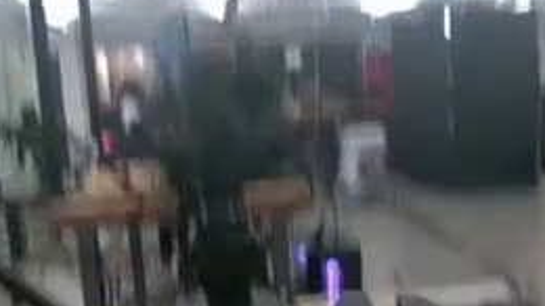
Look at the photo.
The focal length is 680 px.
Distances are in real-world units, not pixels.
How far is the spot at (478, 107) located from the spot at (28, 239)? 4.03 m
Which is the far one, the spot at (313, 7) or the spot at (28, 239)? The spot at (313, 7)
Please tell me the depth of the spot at (187, 149) as seen from the camera. 0.68 m
Let me know the depth of the spot at (28, 252). 2.15 m
camera to the spot at (397, 112) distance pls 5.40 m
